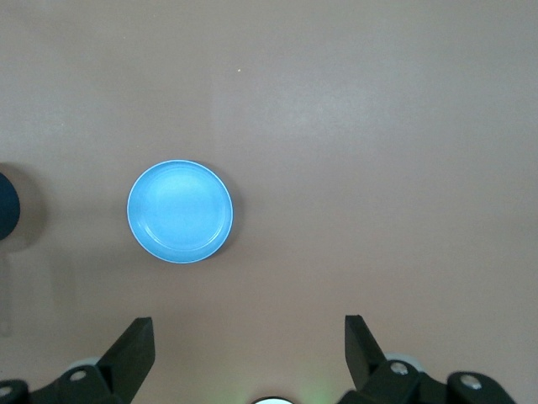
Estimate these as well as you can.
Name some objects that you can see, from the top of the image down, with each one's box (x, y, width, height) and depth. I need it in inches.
blue plate: [127, 160, 106, 103], 24.5 in
dark blue round object: [0, 173, 20, 67], 23.5 in

